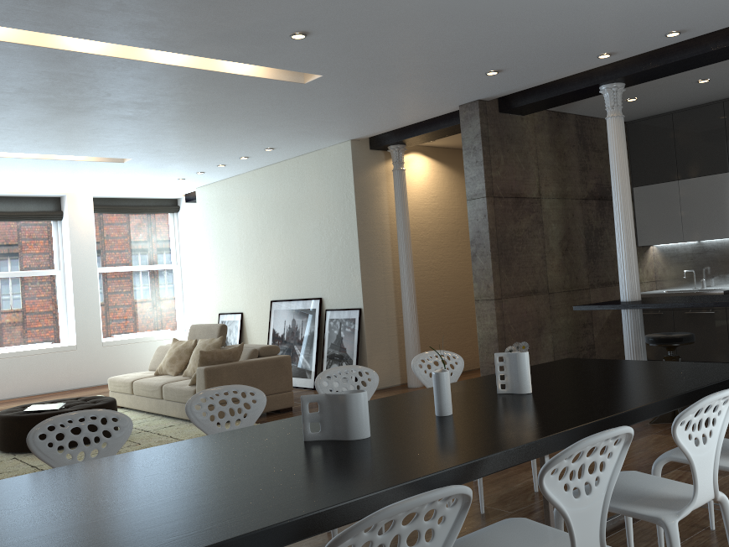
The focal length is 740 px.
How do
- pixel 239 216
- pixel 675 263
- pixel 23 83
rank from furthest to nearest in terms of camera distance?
pixel 239 216
pixel 675 263
pixel 23 83

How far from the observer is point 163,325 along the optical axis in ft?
42.3

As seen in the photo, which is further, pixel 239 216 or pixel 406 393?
pixel 239 216

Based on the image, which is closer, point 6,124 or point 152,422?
point 6,124

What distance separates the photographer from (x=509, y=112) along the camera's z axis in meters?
7.49

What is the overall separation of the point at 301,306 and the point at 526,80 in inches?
175

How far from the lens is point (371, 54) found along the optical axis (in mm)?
5585

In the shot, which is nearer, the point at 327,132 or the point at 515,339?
the point at 515,339

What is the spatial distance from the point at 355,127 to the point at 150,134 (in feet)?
7.12

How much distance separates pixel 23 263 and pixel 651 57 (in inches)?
374

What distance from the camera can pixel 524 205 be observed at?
300 inches

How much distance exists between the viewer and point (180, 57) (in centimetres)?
556

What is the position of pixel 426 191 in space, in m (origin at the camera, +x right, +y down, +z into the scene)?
(0.80, -1.06, 9.59)

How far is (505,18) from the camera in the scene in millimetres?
4981

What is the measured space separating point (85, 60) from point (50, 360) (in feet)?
23.8

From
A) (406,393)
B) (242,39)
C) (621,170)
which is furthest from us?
(621,170)

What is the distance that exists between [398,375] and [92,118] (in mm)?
4518

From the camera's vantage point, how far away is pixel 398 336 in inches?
360

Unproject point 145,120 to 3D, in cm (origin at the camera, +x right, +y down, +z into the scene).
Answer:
(-210, -147, 717)

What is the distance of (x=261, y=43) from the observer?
515cm

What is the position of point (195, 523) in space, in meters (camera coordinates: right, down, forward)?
(-0.42, 0.61, 1.86)

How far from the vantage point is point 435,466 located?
87.0 inches

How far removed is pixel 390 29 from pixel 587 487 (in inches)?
134
